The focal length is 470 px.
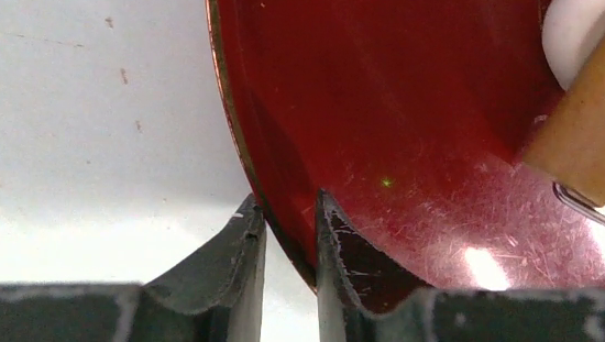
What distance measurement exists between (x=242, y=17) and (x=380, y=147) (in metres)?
0.061

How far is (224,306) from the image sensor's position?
64mm

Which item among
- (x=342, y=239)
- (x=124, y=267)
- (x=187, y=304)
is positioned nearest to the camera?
(x=187, y=304)

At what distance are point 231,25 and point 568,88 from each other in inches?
4.55

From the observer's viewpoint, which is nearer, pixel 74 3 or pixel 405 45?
pixel 74 3

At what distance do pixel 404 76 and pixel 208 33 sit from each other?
63 mm

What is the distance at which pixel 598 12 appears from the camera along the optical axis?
0.147 m

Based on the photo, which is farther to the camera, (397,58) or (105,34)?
(397,58)

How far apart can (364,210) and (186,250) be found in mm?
60

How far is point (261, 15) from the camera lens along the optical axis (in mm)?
129

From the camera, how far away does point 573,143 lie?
154mm

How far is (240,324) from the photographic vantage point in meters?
0.073

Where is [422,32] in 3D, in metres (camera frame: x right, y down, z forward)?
(0.038, -0.044, 0.148)

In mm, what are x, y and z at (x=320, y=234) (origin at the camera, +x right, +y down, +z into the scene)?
(4, 15, 111)

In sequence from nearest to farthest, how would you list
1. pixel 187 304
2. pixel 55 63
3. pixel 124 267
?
pixel 187 304
pixel 55 63
pixel 124 267

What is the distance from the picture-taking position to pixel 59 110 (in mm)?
128

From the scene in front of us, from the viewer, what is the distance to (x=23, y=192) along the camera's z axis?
0.132m

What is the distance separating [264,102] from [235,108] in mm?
10

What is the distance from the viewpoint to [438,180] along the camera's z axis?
167 mm

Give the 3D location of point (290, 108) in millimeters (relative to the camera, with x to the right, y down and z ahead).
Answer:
(-4, -19, 141)

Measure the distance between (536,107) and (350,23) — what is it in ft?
0.264

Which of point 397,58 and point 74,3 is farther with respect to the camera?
point 397,58

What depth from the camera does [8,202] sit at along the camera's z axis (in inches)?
5.18
